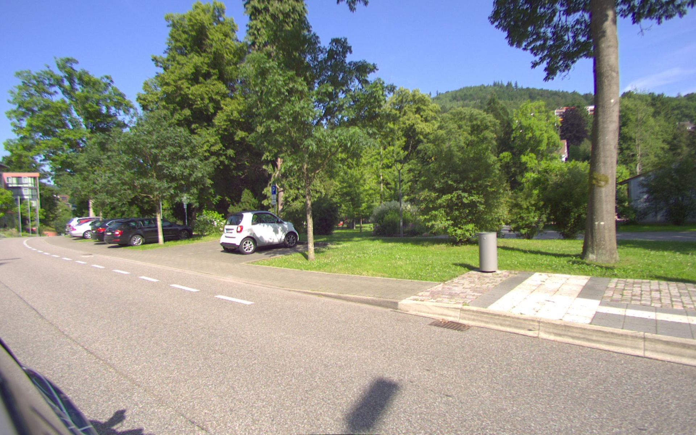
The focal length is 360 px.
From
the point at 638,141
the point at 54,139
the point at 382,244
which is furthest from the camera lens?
the point at 638,141

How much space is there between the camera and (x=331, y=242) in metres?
14.8

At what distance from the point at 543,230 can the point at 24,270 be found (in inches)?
688

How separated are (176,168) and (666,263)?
17.5 metres

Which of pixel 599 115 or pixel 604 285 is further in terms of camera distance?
pixel 599 115

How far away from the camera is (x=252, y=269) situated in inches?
391

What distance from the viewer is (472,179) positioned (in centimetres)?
1095

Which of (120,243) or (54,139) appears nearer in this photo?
(120,243)

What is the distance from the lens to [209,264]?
11418 mm

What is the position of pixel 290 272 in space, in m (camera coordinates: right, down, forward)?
(-1.31, 1.39, 9.16)

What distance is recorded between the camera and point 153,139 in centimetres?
1650

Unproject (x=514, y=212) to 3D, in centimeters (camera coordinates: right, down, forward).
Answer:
(630, -13, 1326)

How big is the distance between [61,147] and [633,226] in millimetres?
45270

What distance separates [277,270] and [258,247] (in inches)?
167

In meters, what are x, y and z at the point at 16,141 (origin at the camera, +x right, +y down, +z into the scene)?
(-33.68, -7.47, 37.29)

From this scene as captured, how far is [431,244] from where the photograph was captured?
1228 centimetres

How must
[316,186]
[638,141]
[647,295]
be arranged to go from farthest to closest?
[638,141], [316,186], [647,295]

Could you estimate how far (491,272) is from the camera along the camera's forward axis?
7.27m

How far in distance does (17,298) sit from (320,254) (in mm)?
7516

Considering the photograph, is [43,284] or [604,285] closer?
[604,285]

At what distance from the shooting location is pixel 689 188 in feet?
57.9

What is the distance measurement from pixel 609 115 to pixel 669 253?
3.45 metres

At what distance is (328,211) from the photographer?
1880 cm
